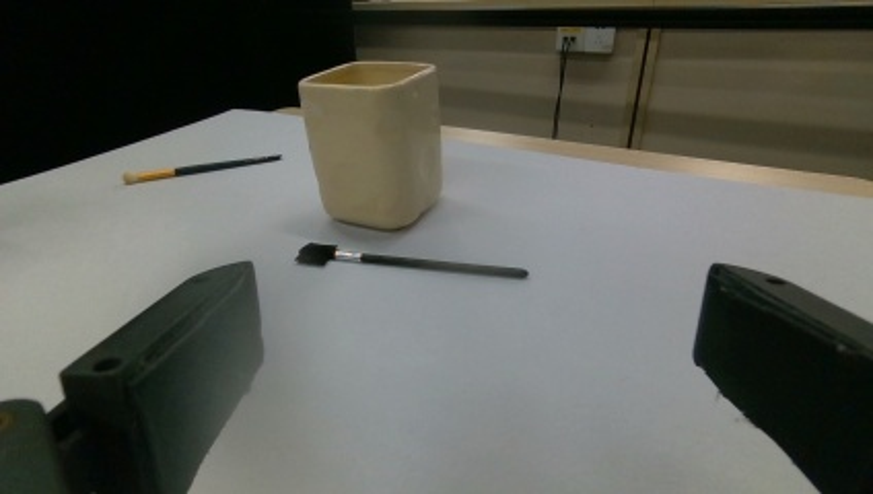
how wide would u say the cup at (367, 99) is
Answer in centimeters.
To grasp the cup at (367, 99), the gripper must open about 9.6 cm.
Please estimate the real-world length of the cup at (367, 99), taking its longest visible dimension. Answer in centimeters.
At full length, the cup at (367, 99) measures close to 13.5 cm.
